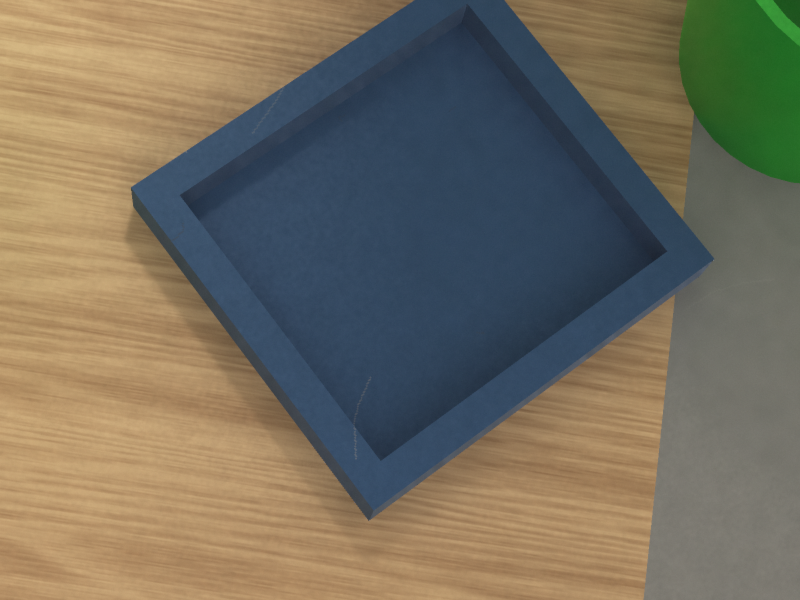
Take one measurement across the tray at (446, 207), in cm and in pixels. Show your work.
Real span ≈ 10.0 cm
Edge pixels: (246, 356), (587, 104)
Span in pixels = √((587 − 246)² + (356 − 104)²) = 424 px
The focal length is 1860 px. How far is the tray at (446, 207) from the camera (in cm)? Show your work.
Distance from the camera = focal length × real span / span in pixels = 1860 × 10.0 / 424 = 43.9 cm
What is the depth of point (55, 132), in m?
0.440
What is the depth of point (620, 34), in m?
0.461
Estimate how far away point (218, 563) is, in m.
0.416
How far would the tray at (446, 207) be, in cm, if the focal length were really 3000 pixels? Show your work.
Distance from the camera = focal length × real span / span in pixels = 3000 × 10.0 / 424 = 70.8 cm
